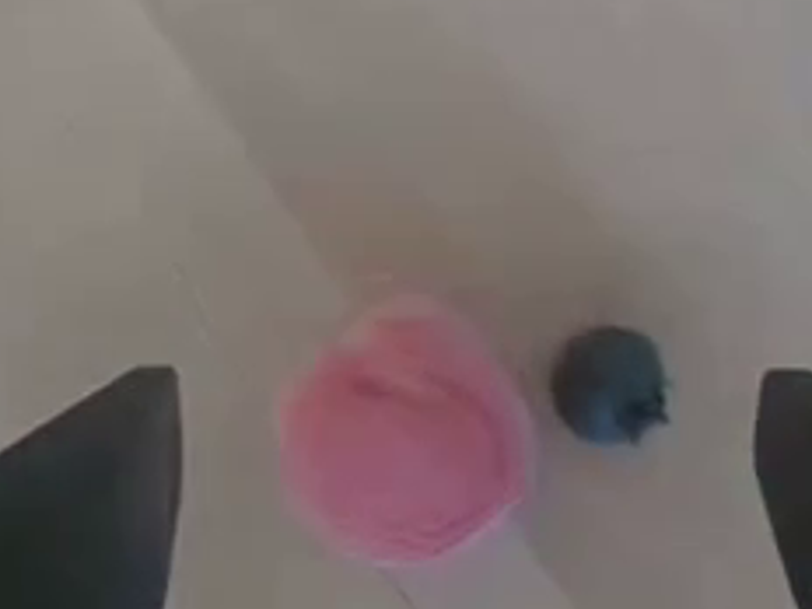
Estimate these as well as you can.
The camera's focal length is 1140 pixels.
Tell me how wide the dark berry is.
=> 14mm.
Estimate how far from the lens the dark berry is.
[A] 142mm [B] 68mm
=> A
